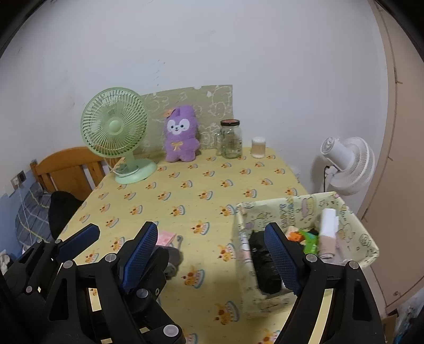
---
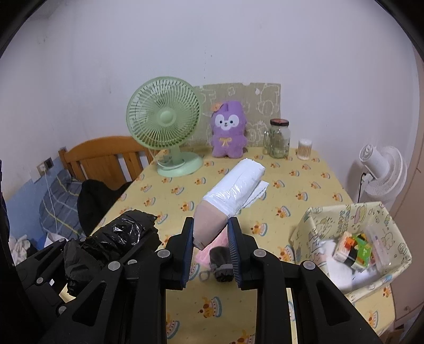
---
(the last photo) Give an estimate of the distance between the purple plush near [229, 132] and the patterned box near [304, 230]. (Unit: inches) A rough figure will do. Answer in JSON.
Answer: {"value_in": 18}
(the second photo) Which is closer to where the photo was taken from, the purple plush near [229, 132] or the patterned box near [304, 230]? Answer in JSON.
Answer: {"value": "patterned box"}
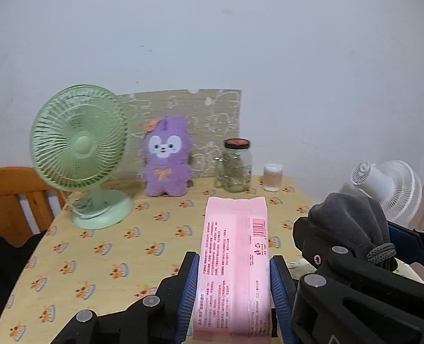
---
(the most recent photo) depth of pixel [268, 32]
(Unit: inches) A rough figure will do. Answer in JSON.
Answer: {"value_in": 23}
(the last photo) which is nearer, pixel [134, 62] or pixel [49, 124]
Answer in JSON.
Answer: {"value": "pixel [49, 124]"}
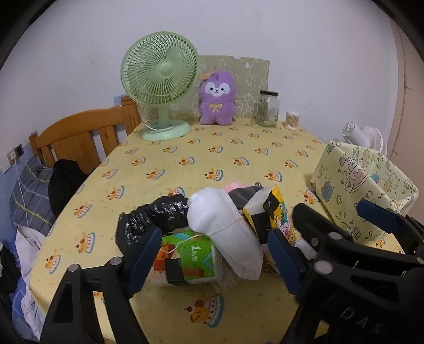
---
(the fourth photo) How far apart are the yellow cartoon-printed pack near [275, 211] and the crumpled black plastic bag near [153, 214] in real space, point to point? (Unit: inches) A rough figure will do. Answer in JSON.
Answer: {"value_in": 5}
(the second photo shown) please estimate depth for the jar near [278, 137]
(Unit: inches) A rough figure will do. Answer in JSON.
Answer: {"value_in": 21}
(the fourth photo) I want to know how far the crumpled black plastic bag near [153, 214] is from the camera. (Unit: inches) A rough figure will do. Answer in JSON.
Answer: {"value_in": 7}
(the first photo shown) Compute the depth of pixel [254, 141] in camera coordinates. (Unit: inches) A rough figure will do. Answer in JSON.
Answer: {"value_in": 23}
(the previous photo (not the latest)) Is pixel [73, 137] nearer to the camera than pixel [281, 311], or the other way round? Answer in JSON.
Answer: {"value": "pixel [281, 311]"}
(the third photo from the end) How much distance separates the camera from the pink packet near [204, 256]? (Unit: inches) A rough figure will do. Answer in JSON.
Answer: {"value_in": 11}
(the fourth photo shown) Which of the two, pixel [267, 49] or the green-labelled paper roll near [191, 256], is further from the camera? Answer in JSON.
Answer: {"value": "pixel [267, 49]"}
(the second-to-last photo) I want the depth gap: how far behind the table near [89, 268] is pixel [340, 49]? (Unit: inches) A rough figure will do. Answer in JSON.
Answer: {"value_in": 10}
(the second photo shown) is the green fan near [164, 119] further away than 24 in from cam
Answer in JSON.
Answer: {"value": false}
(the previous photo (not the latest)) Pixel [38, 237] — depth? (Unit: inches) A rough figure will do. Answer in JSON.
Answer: {"value_in": 27}
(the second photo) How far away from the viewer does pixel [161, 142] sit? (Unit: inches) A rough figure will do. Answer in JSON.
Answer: {"value_in": 18}
